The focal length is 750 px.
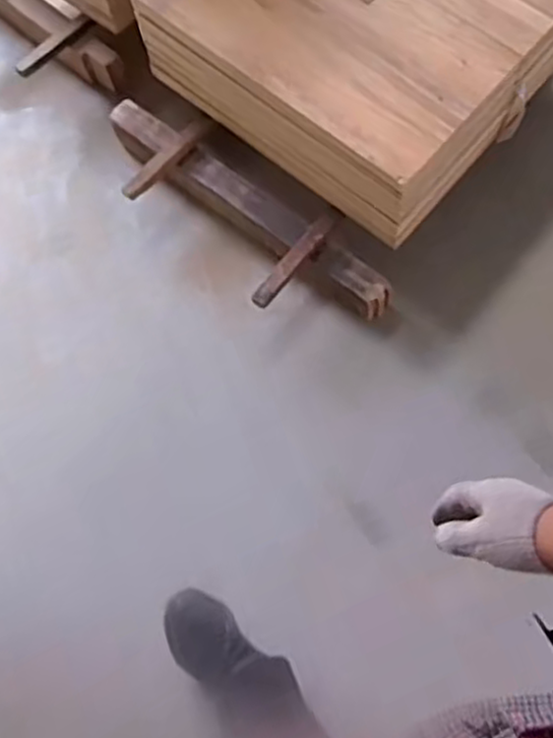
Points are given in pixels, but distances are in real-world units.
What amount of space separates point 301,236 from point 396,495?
521mm

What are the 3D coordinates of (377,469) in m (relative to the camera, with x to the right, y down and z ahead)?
(0.194, 0.181, 1.449)

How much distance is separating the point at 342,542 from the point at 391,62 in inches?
34.52

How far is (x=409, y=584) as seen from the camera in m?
1.431

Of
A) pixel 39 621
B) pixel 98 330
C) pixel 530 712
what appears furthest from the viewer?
pixel 98 330

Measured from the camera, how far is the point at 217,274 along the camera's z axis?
152.7 centimetres

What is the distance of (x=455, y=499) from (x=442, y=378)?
2.594ft

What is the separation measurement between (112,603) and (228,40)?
0.997 meters

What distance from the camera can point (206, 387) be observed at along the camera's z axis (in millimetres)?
1492

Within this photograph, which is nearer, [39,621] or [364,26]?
[364,26]

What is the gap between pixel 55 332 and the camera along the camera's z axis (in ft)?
5.128

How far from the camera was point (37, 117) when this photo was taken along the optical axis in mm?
1672

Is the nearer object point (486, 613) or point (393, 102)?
point (393, 102)

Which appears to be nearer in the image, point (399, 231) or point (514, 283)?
point (399, 231)

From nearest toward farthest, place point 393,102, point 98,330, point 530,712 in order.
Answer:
point 530,712, point 393,102, point 98,330

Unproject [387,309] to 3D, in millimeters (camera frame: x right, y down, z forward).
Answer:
(220, -118, 1463)

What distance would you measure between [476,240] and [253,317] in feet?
1.602

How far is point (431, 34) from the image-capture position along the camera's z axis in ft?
4.071

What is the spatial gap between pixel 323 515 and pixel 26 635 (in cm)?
51.7

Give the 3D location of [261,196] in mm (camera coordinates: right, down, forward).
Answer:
(-30, -341, 1453)

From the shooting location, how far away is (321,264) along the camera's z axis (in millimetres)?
1441

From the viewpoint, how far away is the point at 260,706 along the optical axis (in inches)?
46.92

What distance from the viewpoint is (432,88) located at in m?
1.204
